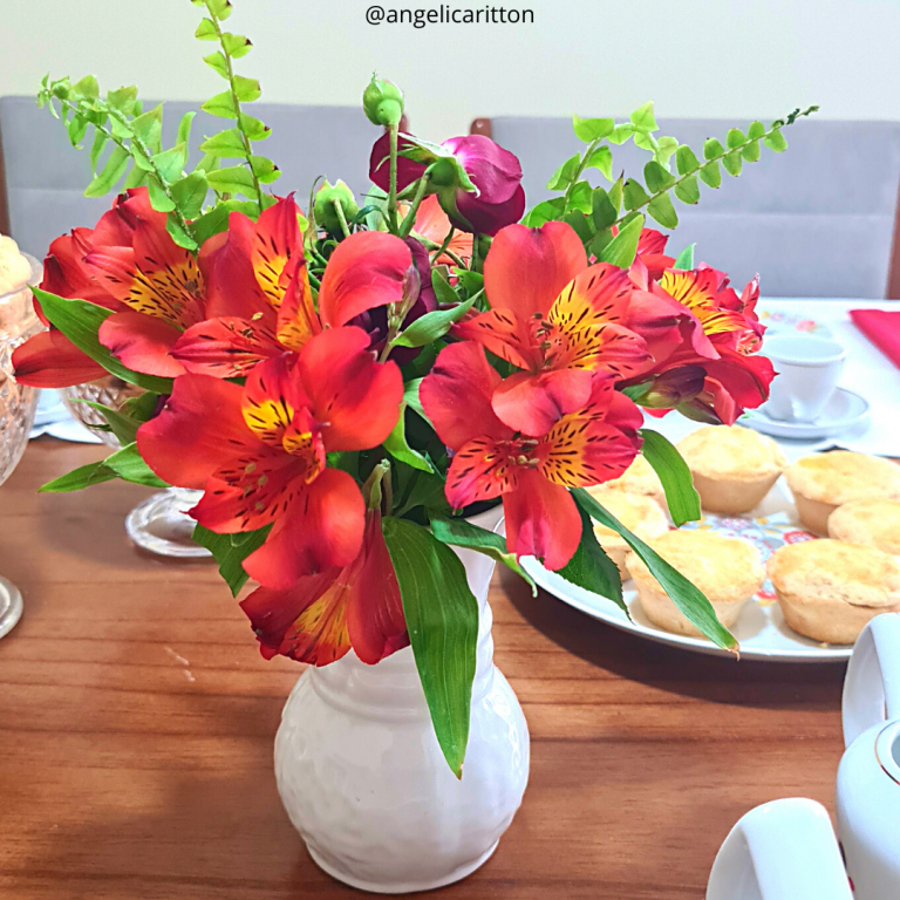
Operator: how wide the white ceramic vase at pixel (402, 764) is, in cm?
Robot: Close to 10.4 cm.
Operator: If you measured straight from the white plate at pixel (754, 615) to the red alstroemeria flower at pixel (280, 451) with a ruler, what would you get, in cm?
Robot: Approximately 37.6 cm.
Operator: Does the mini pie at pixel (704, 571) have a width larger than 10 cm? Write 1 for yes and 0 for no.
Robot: 0
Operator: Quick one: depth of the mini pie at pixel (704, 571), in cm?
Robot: It's roughly 78.7 cm from the lens.
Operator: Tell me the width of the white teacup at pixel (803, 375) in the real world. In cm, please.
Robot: My estimate is 6.4 cm.
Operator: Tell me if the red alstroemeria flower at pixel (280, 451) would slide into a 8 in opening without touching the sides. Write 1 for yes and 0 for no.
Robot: 1
